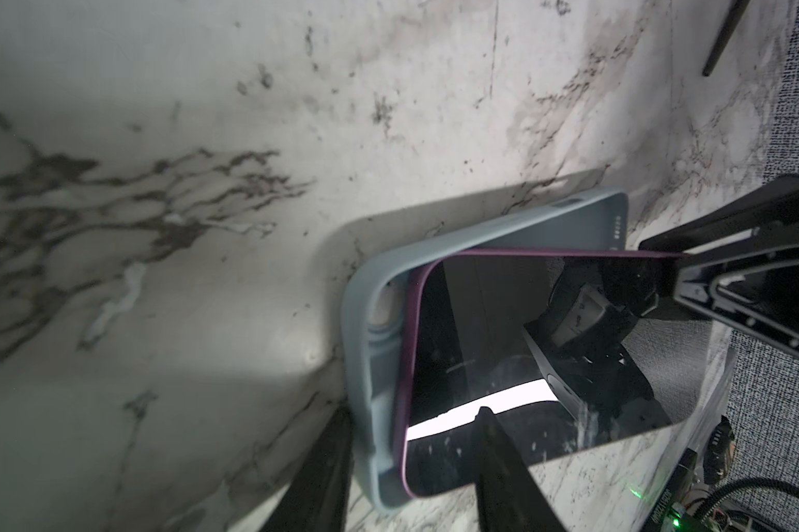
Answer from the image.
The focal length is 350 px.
Horizontally, the phone is offset from the gripper to the right.
Along the tool axis, the phone sits beyond the tool tip by 23 mm.
